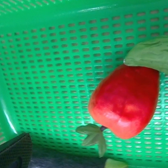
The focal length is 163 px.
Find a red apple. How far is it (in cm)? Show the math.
Location: (125, 101)
Endpoints: (94, 91), (146, 125)
Span in pixels = √((146 - 94)² + (125 - 91)²) = 62 px
Physical span ≈ 5.2 cm
Distance from the camera = focal length · physical span / span in pixels = 163 · 5.2 / 62 = 13.7 cm
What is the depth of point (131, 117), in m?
0.127
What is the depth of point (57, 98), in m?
0.201
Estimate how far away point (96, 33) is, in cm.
16.4
